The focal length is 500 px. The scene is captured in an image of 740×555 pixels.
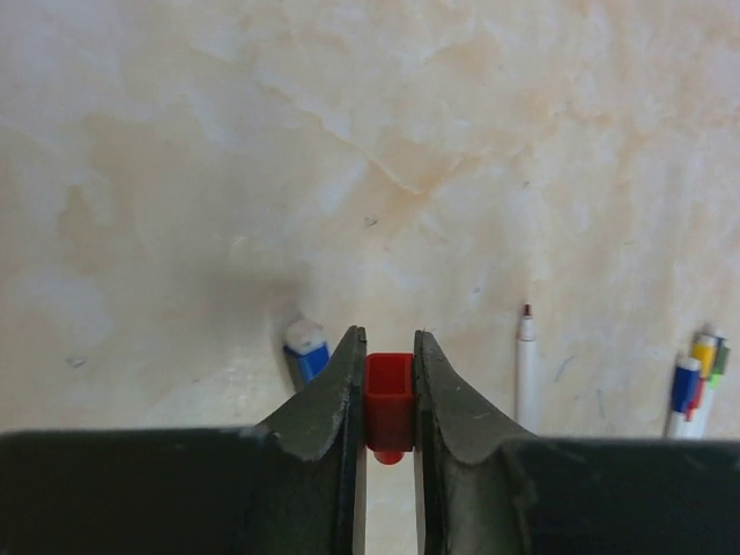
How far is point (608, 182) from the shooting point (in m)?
0.27

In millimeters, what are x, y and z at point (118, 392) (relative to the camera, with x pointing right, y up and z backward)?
(-71, -33, -144)

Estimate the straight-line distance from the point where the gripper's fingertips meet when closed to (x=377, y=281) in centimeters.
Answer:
4.4

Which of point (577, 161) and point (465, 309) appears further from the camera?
point (577, 161)

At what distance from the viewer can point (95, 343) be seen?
0.14m

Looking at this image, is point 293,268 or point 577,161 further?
point 577,161

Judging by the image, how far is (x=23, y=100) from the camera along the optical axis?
121 millimetres

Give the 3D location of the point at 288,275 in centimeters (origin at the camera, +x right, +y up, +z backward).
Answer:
(-2.7, 0.1, -16.8)

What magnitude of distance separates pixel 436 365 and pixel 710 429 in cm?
43.3

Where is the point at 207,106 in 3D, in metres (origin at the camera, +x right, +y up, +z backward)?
(-0.046, 0.049, -0.144)

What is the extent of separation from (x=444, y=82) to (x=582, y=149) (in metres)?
0.10

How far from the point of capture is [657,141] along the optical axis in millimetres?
287

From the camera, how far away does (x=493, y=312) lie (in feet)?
0.75

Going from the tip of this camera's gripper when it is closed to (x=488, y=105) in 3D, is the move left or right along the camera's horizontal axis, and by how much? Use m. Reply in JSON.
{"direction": "right", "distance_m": 0.043}

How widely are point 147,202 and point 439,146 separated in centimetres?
10.9

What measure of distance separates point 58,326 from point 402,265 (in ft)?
0.37

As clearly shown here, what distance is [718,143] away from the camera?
33.5 centimetres

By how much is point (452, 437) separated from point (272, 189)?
0.11 m

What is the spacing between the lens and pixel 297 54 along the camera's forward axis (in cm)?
15.6

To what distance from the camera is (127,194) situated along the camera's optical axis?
0.14 metres

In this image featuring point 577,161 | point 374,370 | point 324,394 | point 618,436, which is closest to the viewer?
point 324,394

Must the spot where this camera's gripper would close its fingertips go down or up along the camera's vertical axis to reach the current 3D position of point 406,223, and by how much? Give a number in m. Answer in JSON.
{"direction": "up", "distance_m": 0.040}

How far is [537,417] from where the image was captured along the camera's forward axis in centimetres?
26.4

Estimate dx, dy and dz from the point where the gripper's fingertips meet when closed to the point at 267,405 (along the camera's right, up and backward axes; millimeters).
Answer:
(-42, -24, -23)

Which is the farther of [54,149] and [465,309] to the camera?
[465,309]

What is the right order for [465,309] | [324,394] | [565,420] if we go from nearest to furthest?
[324,394]
[465,309]
[565,420]

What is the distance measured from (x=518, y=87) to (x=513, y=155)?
2.9 centimetres
